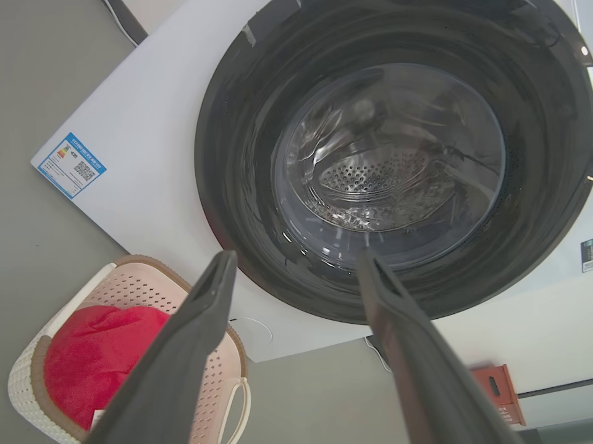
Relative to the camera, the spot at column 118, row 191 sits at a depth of 524mm.
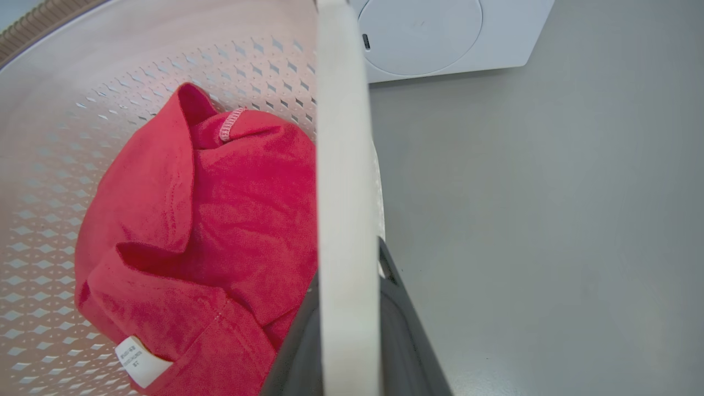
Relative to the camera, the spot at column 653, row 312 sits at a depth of 194mm.
